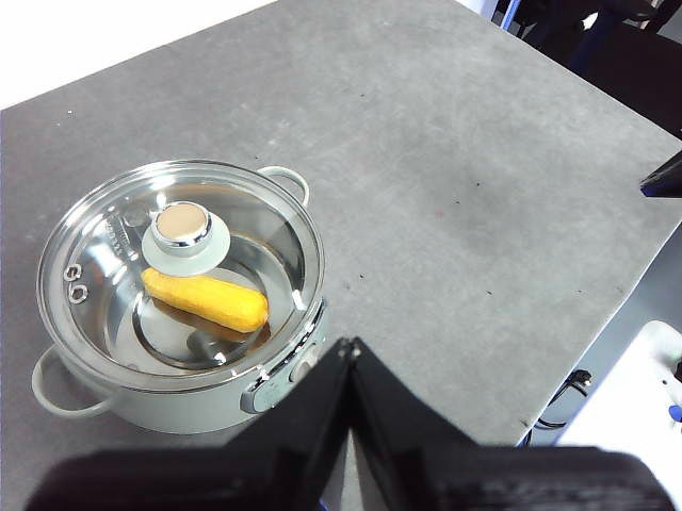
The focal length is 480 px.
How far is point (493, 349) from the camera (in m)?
0.574
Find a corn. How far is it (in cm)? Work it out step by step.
Pixel: (204, 300)
Endpoints: (143, 281), (267, 316)
Apparent size = sqrt((267 - 143)**2 + (316 - 281)**2) = 129 px
True size ~ 13.1 cm
Depth = focal length * true size / apparent size = 480 * 13.1 / 129 = 48.7 cm
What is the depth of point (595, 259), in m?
0.665
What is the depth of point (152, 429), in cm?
45.4
